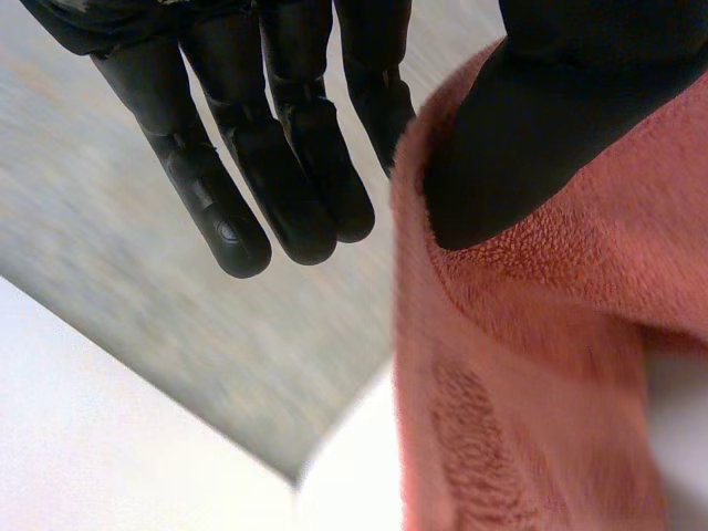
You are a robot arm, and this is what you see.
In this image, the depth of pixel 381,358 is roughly 63 cm.
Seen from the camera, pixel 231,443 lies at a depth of 61 cm.
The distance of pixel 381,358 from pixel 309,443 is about 16 cm.
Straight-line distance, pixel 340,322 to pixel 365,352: 6 cm.
